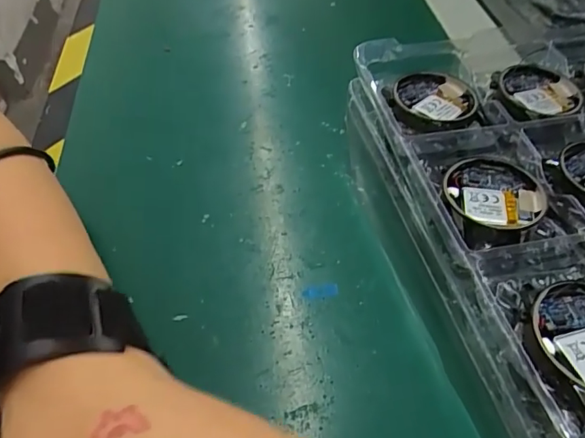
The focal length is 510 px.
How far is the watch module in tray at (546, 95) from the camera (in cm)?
27.9
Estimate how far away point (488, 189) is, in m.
0.223
